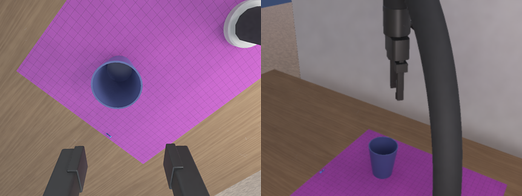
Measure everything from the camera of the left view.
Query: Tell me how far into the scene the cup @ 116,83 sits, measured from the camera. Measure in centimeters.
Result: 39.0
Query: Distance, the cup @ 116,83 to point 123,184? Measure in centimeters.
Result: 36.2
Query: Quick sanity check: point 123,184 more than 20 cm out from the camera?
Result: Yes
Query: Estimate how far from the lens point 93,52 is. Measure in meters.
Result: 0.373
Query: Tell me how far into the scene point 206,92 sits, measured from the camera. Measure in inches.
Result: 16.5
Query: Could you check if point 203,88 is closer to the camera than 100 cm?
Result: Yes
